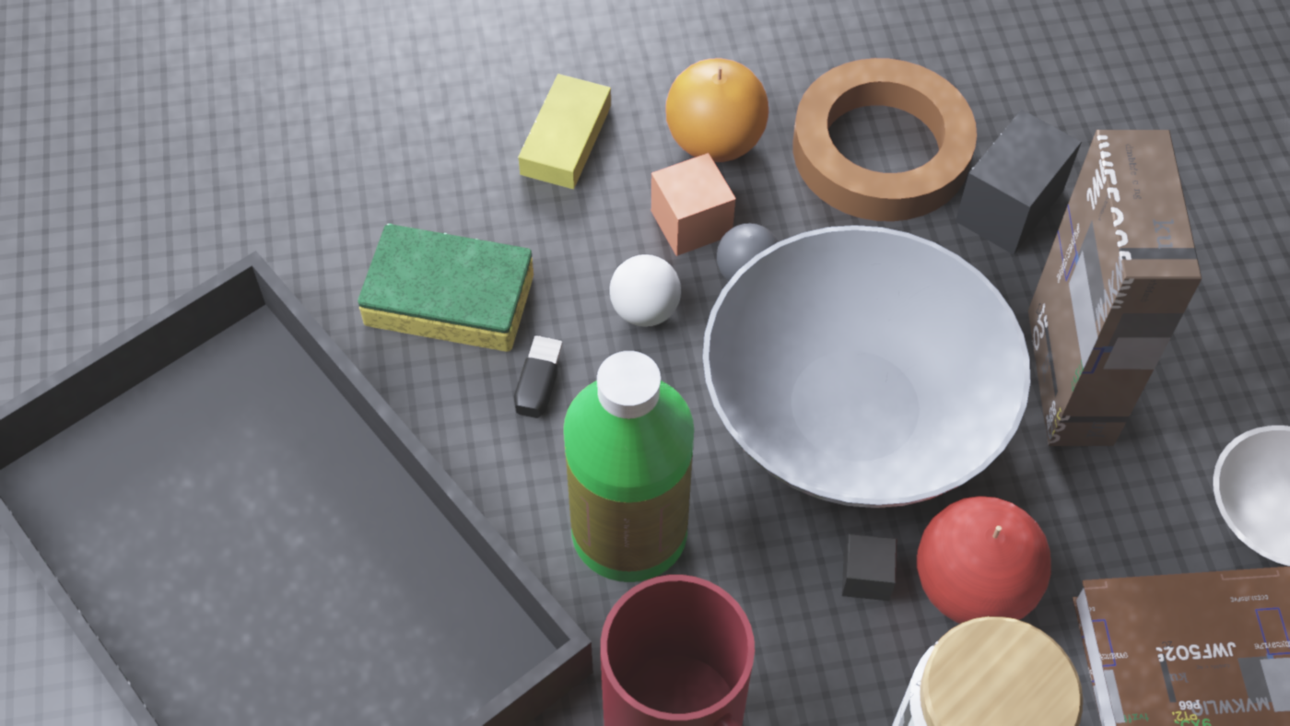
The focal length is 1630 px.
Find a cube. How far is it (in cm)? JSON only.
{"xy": [692, 204], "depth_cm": 99.1}
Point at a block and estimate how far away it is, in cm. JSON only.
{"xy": [565, 131], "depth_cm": 104.5}
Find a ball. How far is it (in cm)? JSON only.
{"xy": [645, 290], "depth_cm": 95.7}
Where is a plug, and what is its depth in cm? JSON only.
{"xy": [537, 378], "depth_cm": 95.3}
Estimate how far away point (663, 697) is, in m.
0.864
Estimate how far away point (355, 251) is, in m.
1.018
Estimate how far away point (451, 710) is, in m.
0.860
